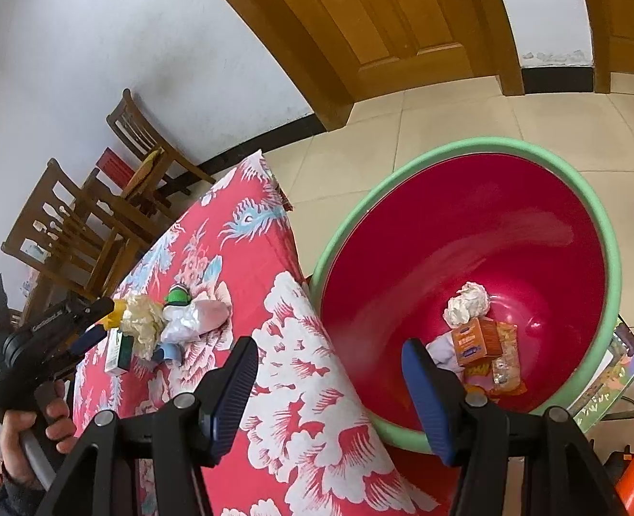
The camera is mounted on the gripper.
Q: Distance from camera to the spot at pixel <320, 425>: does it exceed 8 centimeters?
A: Yes.
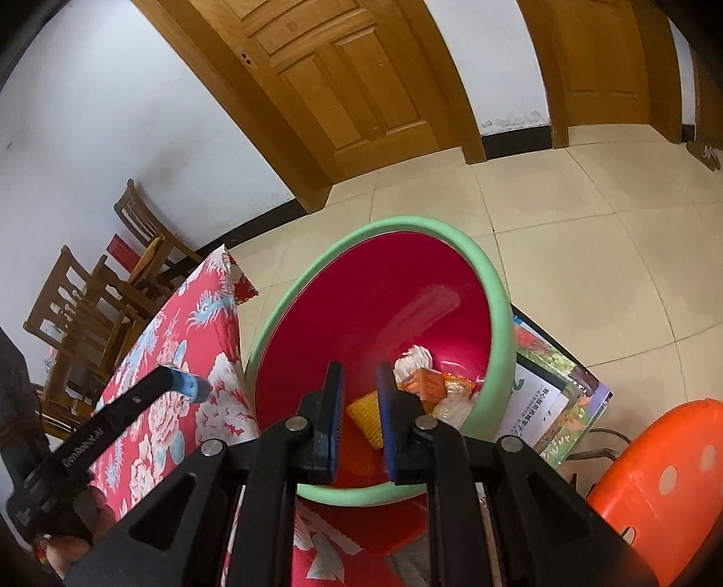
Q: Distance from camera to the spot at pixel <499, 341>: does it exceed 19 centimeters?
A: No.
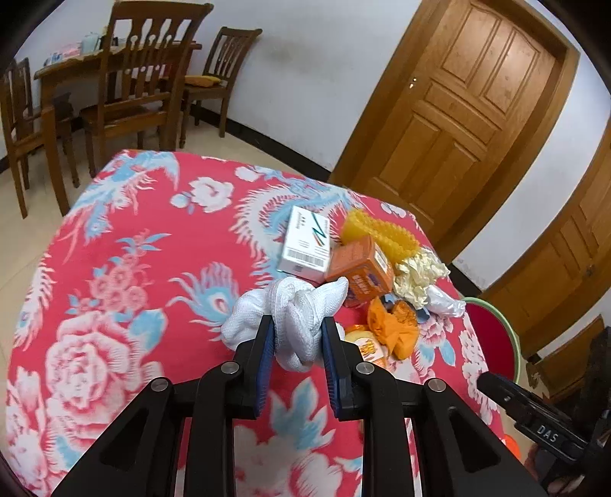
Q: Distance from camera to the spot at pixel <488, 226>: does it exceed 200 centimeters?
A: No.
